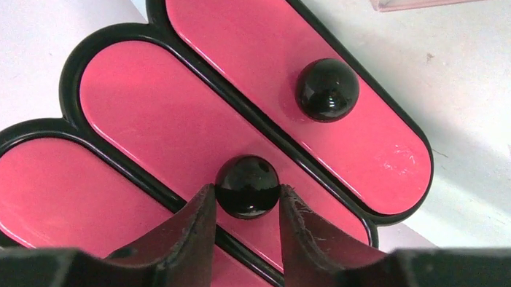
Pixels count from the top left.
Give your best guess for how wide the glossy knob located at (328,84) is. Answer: Around 3 cm, I'd say.
